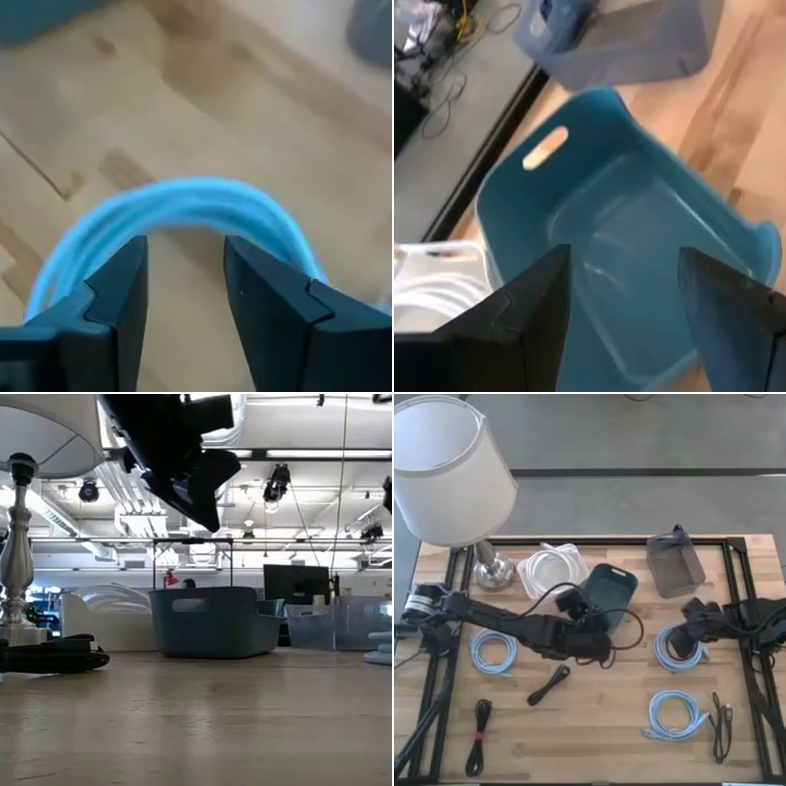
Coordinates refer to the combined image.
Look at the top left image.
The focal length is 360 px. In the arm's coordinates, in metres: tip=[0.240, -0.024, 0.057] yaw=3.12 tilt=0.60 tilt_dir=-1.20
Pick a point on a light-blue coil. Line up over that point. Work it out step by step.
Light-blue coil: pixel (173, 222)
Going straight down, the gripper lands at: (219, 256)
Error right in the image ≈ -0.022 m
Error up in the image ≈ 0.017 m
Image right, in the arm's axes = (cos(yaw), sin(yaw)) = (cos(3.12), sin(3.12)) = (-1.000, 0.022)
Image up, in the arm's axes = (-sin(yaw), cos(yaw)) = (-0.022, -1.000)
Move = error right × image right + error up × image up = -0.022 × (-1.000, 0.022) + 0.017 × (-0.022, -1.000) = (0.022, -0.017) m
Target = tip + move = (0.240, -0.024) + (0.022, -0.017) = (0.262, -0.041) m
Length of the move = √(0.022² + (-0.017)²) = 0.028 m
Lined up already (within 0.02 m)? 0.028 ≥ 0.02, so no
